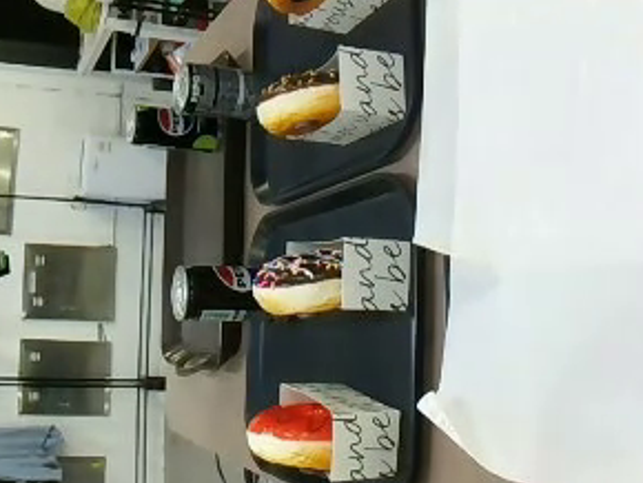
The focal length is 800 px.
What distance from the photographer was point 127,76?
14.547 feet

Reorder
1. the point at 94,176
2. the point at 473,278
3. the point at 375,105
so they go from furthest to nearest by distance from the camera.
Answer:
the point at 94,176 > the point at 375,105 > the point at 473,278

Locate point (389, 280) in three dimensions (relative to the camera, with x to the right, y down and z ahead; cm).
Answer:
(5.0, 2.8, 58.5)

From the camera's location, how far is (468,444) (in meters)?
0.440

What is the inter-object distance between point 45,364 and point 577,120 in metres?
4.133

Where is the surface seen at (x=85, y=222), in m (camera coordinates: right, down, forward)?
(-1.294, -0.111, 4.284)

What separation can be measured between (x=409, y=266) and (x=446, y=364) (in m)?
0.113

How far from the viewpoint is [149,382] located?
14.223ft

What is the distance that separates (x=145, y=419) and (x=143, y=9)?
2.408m

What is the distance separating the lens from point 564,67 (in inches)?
16.47

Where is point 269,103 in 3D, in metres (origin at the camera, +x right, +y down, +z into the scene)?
(-0.040, -0.108, 0.619)

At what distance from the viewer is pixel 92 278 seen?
14.011ft

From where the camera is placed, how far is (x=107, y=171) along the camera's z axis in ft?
13.208

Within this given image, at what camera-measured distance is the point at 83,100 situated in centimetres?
433.4

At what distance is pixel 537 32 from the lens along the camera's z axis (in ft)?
1.430

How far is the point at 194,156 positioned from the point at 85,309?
337.7 cm

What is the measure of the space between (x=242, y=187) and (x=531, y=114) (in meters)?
0.525

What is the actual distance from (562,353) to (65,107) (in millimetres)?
4261

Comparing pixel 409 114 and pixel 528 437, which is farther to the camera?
pixel 409 114

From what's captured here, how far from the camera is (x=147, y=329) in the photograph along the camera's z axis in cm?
435.6

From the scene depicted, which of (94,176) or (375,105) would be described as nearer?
(375,105)

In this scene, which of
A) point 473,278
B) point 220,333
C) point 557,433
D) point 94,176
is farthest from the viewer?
point 94,176

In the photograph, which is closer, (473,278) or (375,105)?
(473,278)
